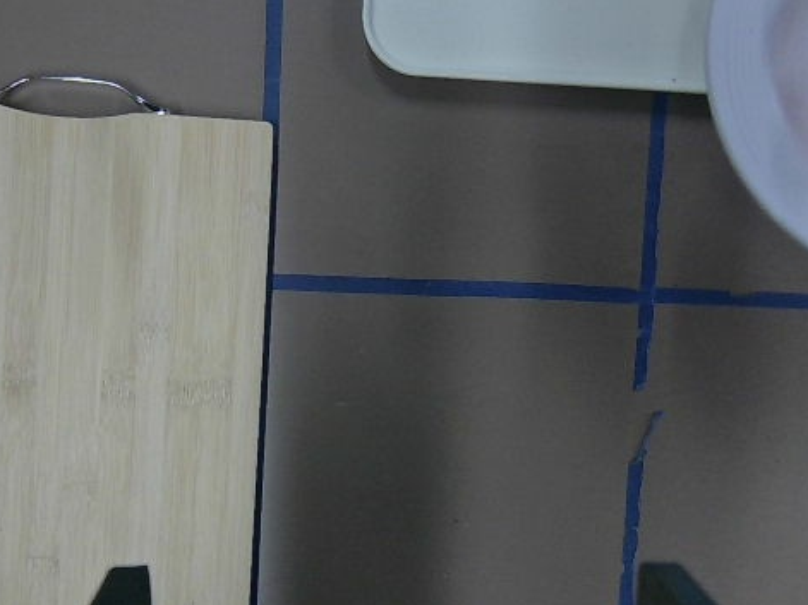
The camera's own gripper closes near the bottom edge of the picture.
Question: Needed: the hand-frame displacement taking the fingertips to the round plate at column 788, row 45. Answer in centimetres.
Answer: right by 24.4 centimetres, up by 16.9 centimetres and forward by 29.5 centimetres

